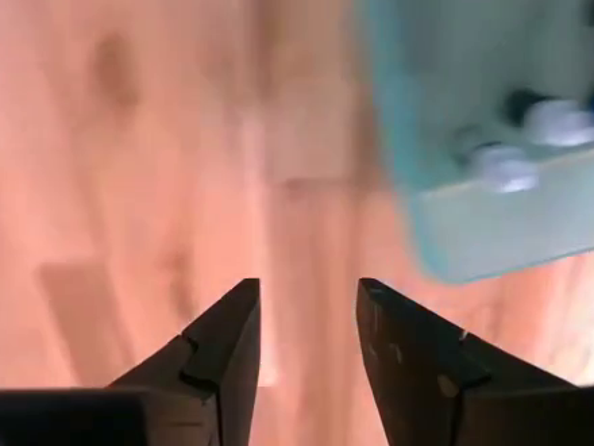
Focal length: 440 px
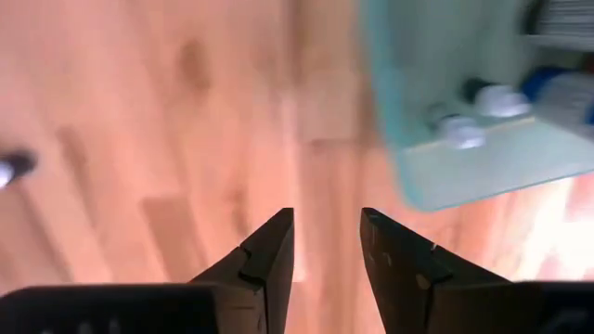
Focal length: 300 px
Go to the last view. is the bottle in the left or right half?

right

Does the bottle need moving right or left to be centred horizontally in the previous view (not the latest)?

left

